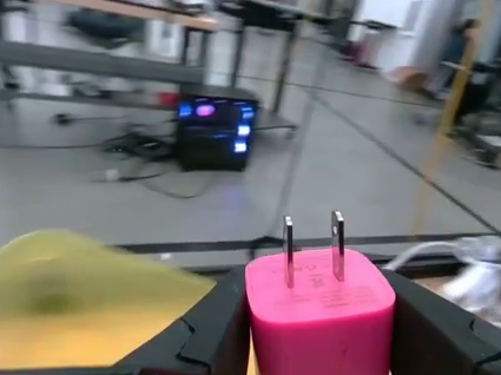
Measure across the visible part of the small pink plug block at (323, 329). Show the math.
Physical size ≈ 3.1 cm
Endpoints: (252, 329), (391, 329)
Size in pixels = 391 - 252 = 139 px
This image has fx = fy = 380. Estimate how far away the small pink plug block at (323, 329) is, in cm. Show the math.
Distance = focal length * physical size / size in pixels = 380 * 3.1 / 139 = 8.5 cm
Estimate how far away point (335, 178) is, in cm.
274.7
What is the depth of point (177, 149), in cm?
234.4
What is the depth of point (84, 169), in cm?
213.0
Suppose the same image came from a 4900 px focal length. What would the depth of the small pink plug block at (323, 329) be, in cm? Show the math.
Distance = focal length * physical size / size in pixels = 4900 * 3.1 / 139 = 109.3 cm
